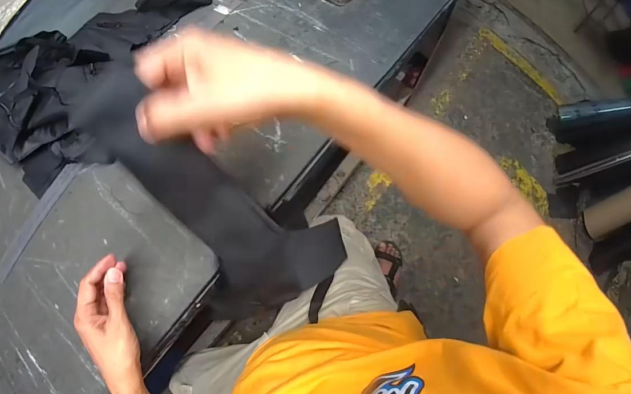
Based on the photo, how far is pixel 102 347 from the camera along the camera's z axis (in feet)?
0.957

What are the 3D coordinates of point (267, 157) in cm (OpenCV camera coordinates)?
(-6.0, -4.9, 43.7)

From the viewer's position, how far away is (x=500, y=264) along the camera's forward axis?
25.3 centimetres

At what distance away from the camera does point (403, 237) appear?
129.7 cm

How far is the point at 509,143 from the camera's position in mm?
1493

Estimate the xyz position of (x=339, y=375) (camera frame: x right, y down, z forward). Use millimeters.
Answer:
(30, 183, 329)

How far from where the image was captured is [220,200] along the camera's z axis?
0.976ft

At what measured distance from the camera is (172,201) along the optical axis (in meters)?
0.274

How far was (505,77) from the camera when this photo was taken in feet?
5.107

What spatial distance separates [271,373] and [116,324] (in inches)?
7.25

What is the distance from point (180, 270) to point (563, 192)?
179.7 cm

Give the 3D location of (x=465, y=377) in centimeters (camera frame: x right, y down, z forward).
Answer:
(12.2, 13.6, 22.9)

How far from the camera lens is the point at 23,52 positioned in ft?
1.313

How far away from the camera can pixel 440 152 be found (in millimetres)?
274
